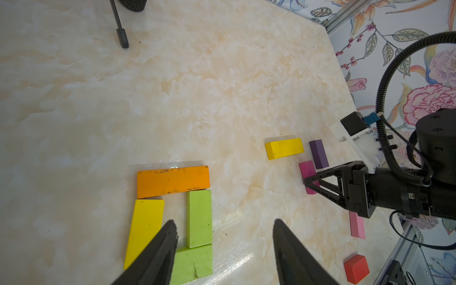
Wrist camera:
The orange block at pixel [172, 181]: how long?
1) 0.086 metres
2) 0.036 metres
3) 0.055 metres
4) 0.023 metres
1
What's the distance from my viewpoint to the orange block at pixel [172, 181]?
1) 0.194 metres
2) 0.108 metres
1
